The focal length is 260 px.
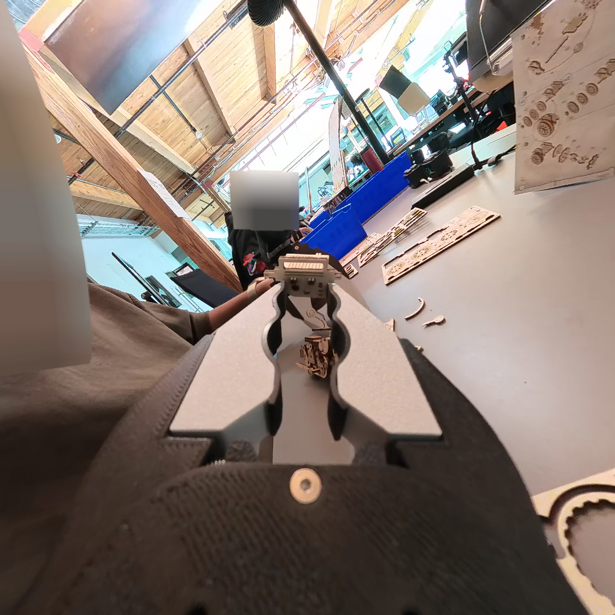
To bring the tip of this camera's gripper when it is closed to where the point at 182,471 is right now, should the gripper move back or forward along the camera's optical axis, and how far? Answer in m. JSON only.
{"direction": "back", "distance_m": 0.097}

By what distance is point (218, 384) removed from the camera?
0.075 meters

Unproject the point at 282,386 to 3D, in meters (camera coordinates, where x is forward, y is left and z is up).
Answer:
(0.370, 0.036, -0.114)

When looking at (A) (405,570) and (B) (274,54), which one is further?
(B) (274,54)

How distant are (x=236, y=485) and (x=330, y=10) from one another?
6.587 meters

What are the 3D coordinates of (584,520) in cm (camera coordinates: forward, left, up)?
(10.1, -10.9, -8.3)

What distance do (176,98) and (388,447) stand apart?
5401mm

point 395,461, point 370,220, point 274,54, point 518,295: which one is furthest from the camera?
point 274,54

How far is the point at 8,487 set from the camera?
0.166m

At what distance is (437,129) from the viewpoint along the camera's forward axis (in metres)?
2.380

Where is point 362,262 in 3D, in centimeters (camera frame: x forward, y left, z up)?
(56.4, -12.0, 9.8)

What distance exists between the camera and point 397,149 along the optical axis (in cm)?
315.8

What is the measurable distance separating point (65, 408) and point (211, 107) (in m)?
6.063

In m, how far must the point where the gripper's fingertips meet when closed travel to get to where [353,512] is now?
0.118

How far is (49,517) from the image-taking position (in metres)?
0.171

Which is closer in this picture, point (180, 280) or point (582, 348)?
point (582, 348)

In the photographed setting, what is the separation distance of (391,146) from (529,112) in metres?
5.210

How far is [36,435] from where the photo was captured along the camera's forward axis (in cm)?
19.3

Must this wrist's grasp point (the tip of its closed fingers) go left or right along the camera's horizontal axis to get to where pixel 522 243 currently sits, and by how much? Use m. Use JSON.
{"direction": "right", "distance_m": 0.214}

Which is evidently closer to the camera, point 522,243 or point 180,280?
point 522,243

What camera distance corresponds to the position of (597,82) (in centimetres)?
23.4

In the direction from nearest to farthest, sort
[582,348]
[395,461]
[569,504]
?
[395,461]
[569,504]
[582,348]

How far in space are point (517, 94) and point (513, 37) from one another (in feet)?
0.172

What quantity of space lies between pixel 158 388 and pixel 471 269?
1.022 ft

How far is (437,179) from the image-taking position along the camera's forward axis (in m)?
0.719

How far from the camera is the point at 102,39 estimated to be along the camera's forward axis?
5.947 feet

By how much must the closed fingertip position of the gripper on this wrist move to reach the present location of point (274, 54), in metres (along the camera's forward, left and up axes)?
(4.121, 0.544, 4.179)
